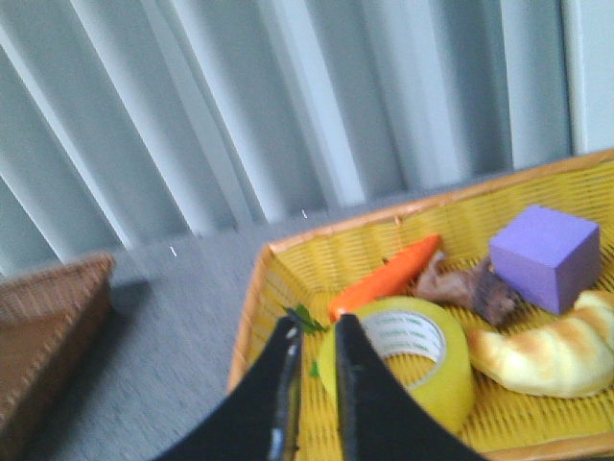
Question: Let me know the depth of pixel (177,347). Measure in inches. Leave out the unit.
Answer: 20.6

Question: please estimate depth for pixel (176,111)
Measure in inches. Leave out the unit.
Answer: 27.0

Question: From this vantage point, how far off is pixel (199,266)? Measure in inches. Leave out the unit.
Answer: 26.1

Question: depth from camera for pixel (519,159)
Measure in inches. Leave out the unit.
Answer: 24.3

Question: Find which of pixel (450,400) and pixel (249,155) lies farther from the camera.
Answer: pixel (249,155)

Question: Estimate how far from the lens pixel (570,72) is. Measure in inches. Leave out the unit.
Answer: 21.6

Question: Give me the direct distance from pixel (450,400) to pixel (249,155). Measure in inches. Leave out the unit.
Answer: 18.6

